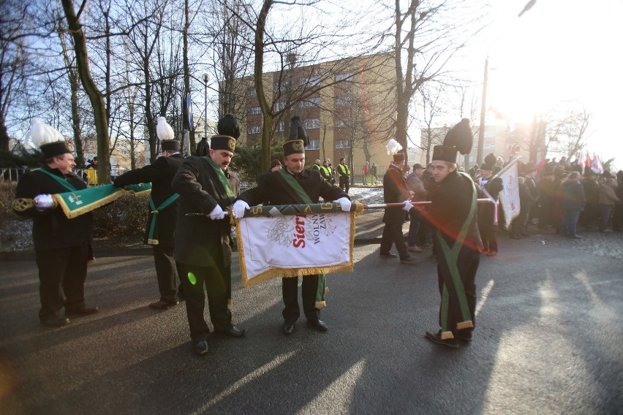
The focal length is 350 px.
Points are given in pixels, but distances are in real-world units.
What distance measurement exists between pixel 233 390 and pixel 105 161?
8597 millimetres

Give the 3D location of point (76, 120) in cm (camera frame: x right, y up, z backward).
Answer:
(-833, 307, -1248)

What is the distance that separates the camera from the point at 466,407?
264 cm

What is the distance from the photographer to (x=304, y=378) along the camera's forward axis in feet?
9.84

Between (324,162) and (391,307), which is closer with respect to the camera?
(391,307)

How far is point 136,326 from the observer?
4.03 meters

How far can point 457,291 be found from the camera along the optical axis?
11.7ft

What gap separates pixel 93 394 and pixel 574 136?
44.3m

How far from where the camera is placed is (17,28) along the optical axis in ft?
8.79

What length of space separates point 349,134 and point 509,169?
93.7ft

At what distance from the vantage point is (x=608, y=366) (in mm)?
3252

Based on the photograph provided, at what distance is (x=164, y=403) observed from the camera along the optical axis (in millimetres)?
2652

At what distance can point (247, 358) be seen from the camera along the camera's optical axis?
333 cm

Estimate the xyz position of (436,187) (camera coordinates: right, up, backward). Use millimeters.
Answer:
(1337, 216, -3781)

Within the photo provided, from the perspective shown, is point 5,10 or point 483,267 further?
point 483,267

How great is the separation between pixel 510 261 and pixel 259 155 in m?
10.1

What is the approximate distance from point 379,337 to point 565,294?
3.37m

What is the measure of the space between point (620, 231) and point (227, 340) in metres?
13.1

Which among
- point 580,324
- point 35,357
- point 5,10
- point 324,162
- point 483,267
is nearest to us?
point 5,10

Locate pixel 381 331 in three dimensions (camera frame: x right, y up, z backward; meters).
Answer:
(0.78, -1.38, -3.92)

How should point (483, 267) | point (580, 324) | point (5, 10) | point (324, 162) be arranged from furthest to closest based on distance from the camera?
1. point (324, 162)
2. point (483, 267)
3. point (580, 324)
4. point (5, 10)

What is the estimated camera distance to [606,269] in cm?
668
